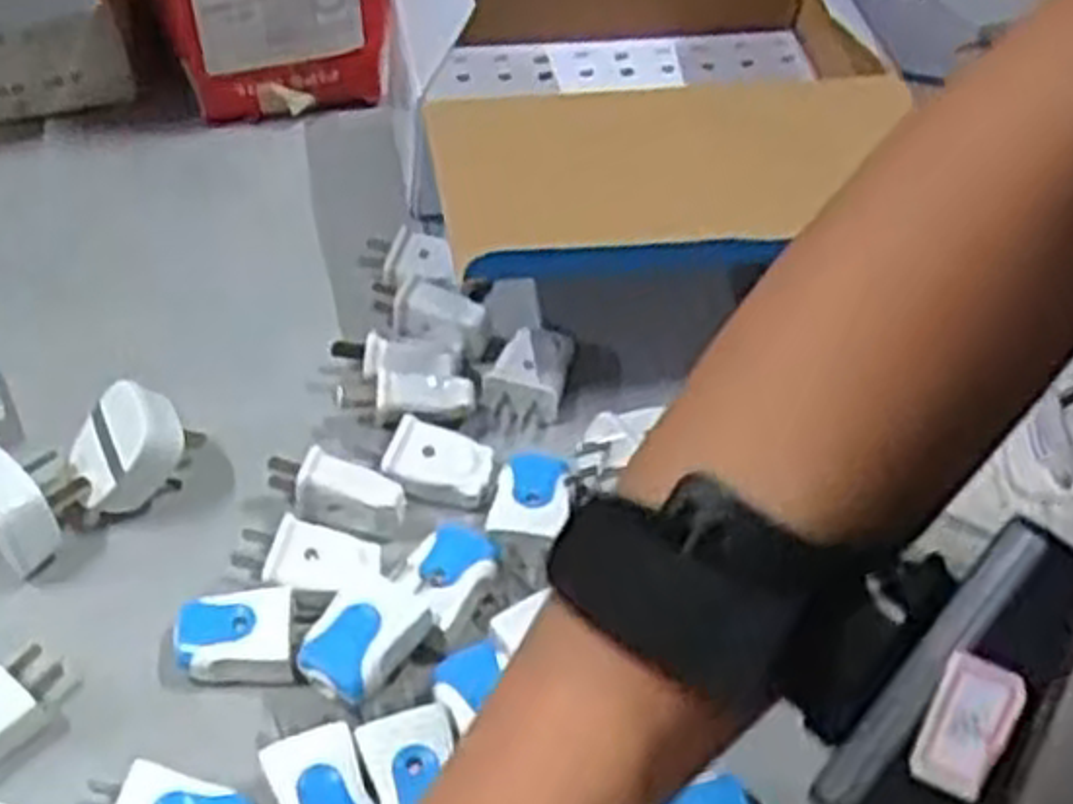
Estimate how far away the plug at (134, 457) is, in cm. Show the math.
Edge pixels: (125, 379), (125, 516)
Physical size ≈ 5.6 cm
Apparent size = 516 - 379 = 137 px
Focal length ≈ 1300 px
Depth = focal length × physical size / apparent size = 1300 × 5.6 / 137 = 53.1 cm
